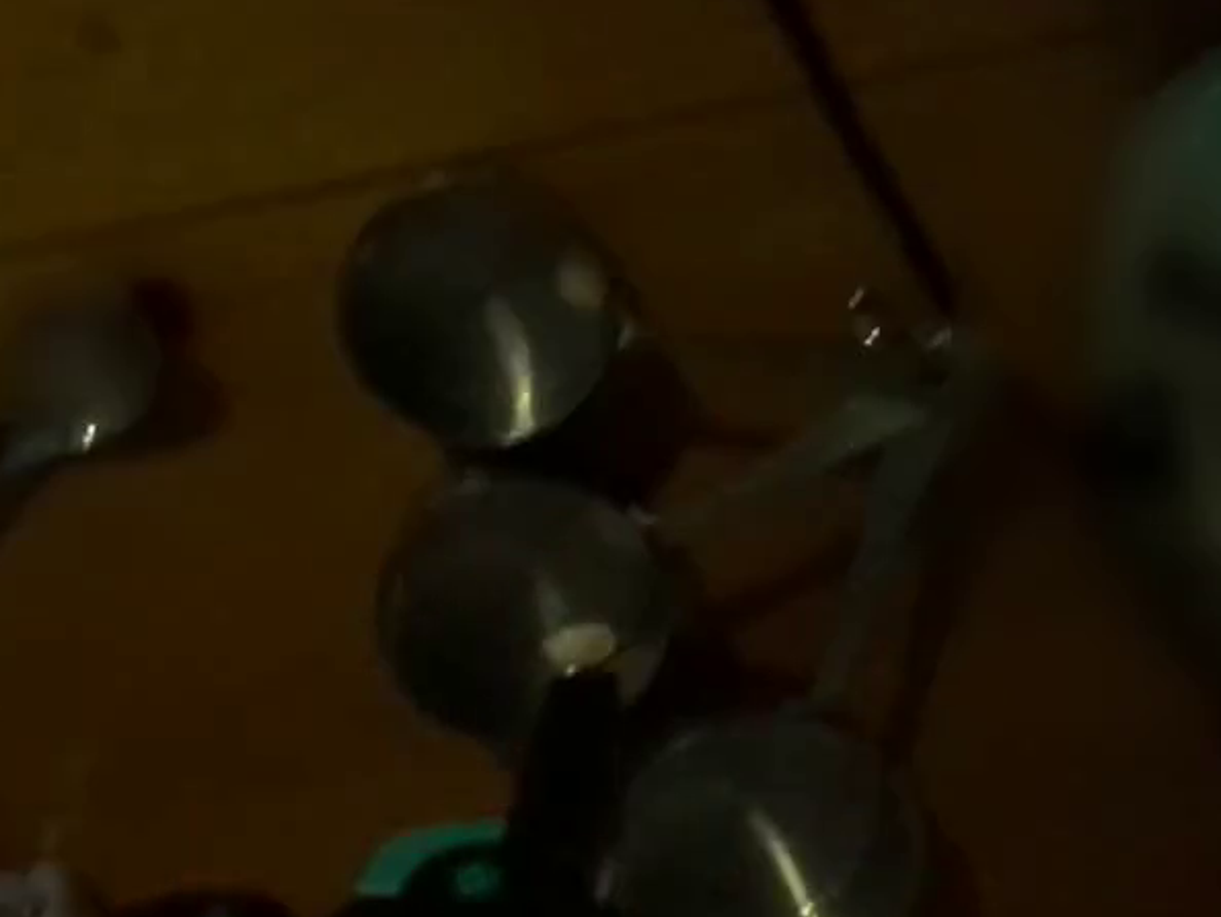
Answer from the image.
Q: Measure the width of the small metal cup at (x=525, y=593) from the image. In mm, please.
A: 72 millimetres
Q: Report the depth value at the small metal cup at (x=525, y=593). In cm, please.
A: 38.5 centimetres
